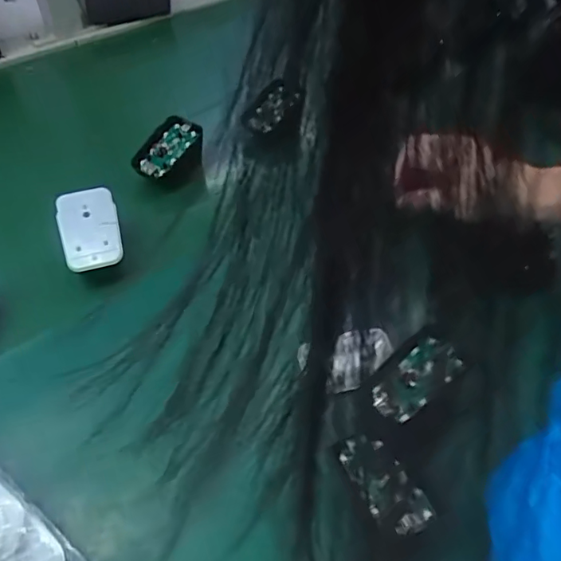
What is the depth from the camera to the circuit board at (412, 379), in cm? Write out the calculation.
Edge pixels: (378, 412), (452, 346)
Physical size parallel to the image plane ≈ 6.6 cm
Size in pixels = √((452 − 378)² + (412 − 346)²) = 99 px
Focal length ≈ 530 px
Depth = focal length × physical size / size in pixels = 530 × 6.6 / 99 = 35.3 cm
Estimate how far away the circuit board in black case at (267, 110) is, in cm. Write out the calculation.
Edge pixels: (284, 81), (245, 128)
Physical size parallel to the image plane ≈ 6.3 cm
Size in pixels = √((284 − 245)² + (128 − 81)²) = 61 px
Depth = focal length × physical size / size in pixels = 530 × 6.3 / 61 = 54.7 cm
